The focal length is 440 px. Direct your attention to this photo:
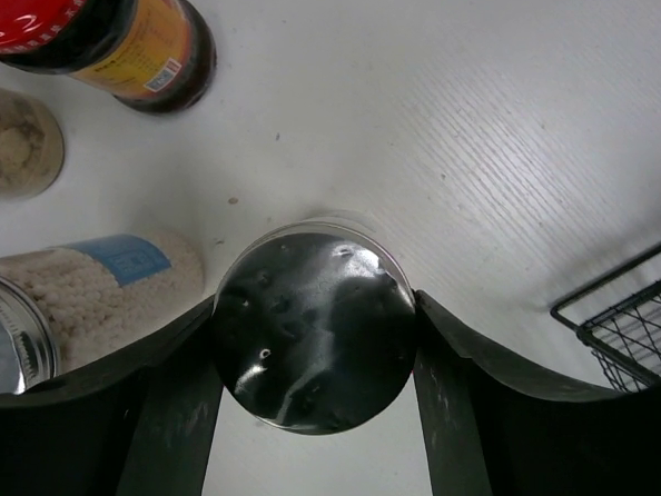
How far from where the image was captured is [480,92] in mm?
248

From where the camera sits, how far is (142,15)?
16.4cm

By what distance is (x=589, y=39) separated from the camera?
0.241 metres

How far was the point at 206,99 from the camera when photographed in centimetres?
25.7

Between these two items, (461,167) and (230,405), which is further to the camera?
(230,405)

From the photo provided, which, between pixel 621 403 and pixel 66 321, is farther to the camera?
pixel 66 321

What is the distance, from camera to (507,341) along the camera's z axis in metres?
0.268

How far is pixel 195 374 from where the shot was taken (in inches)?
4.32

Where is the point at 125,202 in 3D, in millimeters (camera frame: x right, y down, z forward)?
(-125, -27, 268)

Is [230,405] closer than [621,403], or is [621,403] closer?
[621,403]

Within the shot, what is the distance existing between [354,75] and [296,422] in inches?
7.81

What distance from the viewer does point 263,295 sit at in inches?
4.58

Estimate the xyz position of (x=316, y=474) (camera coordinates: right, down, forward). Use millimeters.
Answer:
(-9, 148, 286)

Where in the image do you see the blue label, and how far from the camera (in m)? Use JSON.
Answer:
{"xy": [127, 259], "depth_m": 0.197}

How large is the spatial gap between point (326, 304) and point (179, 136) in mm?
188

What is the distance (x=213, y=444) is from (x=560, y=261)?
24.6 cm

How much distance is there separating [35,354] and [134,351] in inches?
2.31

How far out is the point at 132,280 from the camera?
19.2 centimetres
